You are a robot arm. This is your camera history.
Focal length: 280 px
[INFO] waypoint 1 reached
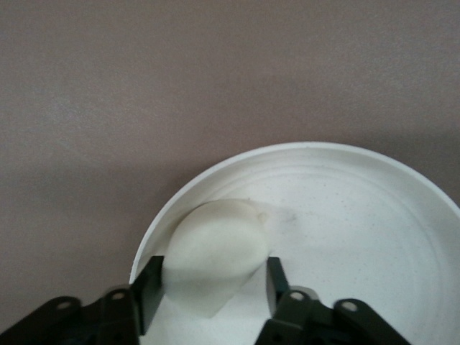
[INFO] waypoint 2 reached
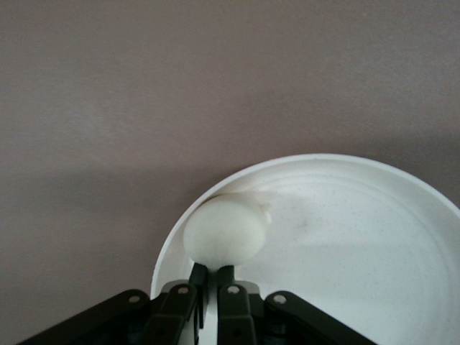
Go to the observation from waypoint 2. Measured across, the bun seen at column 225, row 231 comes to 3.9 cm.
